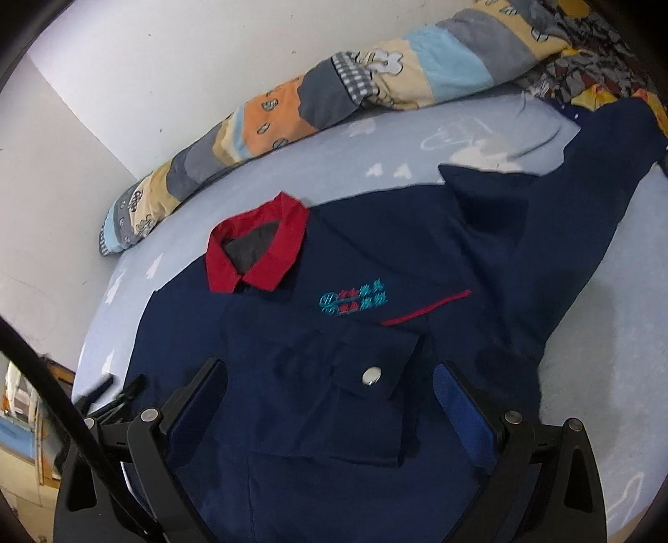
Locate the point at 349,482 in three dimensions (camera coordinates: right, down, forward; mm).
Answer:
(15, 147, 151)

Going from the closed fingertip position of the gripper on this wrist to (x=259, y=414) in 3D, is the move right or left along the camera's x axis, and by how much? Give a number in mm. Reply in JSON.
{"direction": "left", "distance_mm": 66}

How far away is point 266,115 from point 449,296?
1.646 feet

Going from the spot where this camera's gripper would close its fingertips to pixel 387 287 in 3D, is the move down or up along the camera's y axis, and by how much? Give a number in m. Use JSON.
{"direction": "up", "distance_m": 0.036}

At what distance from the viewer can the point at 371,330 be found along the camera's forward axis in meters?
0.208

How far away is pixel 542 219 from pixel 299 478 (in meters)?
0.272

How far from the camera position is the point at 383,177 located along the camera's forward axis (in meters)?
0.303

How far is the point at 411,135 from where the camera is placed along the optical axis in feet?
1.108

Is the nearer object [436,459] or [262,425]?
[436,459]

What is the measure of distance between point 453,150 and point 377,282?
22.7 cm

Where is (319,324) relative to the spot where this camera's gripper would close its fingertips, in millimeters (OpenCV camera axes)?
(-11, -2, 100)

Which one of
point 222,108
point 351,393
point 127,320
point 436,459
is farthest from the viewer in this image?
point 222,108

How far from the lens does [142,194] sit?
1.969 feet

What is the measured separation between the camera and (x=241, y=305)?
10.73 inches

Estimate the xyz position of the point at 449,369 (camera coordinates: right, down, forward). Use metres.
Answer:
(0.050, 0.034, 0.095)

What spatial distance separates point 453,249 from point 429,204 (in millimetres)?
64

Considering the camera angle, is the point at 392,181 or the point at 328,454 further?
the point at 392,181

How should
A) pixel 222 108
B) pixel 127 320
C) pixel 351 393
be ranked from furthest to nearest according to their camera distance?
pixel 222 108 > pixel 127 320 > pixel 351 393

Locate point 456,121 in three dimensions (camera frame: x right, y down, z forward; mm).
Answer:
(208, -272, 318)

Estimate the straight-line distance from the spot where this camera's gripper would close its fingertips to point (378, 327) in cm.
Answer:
8.7

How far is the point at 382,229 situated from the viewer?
258 millimetres

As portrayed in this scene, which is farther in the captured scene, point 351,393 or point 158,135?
point 158,135

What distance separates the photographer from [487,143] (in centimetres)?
26.6

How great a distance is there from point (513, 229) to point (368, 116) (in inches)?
15.79

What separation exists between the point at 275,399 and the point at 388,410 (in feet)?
0.326

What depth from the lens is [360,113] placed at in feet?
1.451

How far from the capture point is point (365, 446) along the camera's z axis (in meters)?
0.163
